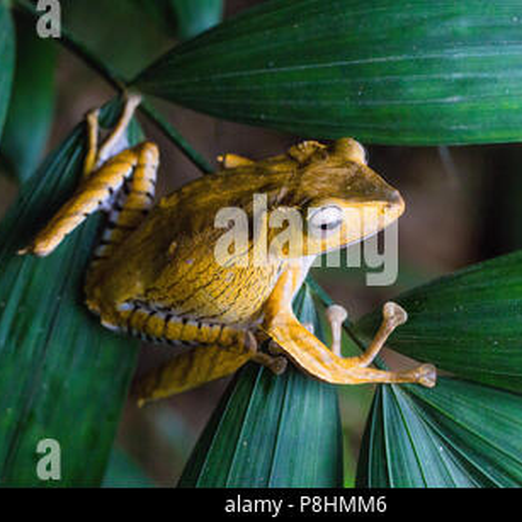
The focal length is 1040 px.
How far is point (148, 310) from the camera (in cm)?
17.8
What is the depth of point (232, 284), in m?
0.170
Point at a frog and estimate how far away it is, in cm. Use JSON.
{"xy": [206, 288], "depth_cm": 17.0}
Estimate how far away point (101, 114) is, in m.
0.186
